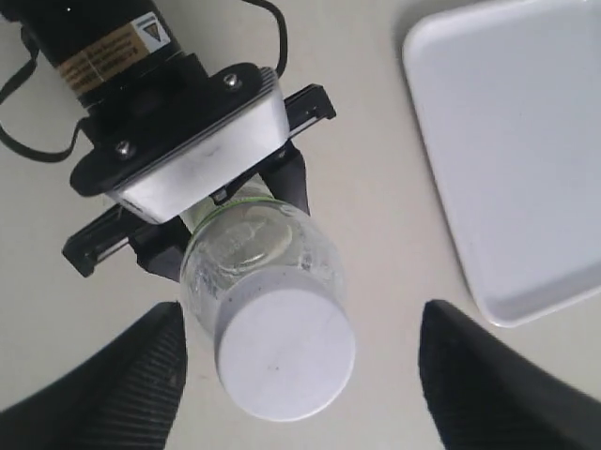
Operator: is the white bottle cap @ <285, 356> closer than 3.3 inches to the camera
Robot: Nope
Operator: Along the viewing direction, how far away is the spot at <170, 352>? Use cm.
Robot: 10.6 centimeters
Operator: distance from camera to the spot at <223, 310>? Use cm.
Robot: 13.0 centimeters
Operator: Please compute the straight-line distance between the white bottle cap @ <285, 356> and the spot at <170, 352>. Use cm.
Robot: 3.2 centimeters
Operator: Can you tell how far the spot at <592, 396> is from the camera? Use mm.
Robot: 393 millimeters
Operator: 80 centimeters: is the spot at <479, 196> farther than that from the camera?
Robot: Nope
